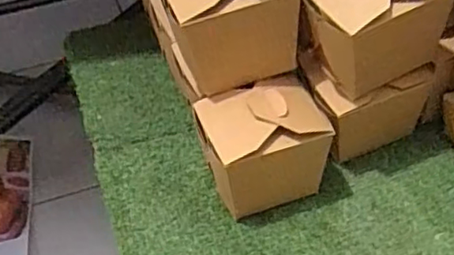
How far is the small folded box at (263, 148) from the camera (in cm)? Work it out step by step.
Edge pixels: (208, 164), (330, 123)
True span ~ 11.3 cm
Span in pixels = sqrt((330 - 208)**2 + (164 - 123)**2) = 129 px
Focal length ~ 620 px
Distance = focal length * true span / span in pixels = 620 * 11.3 / 129 = 54.3 cm
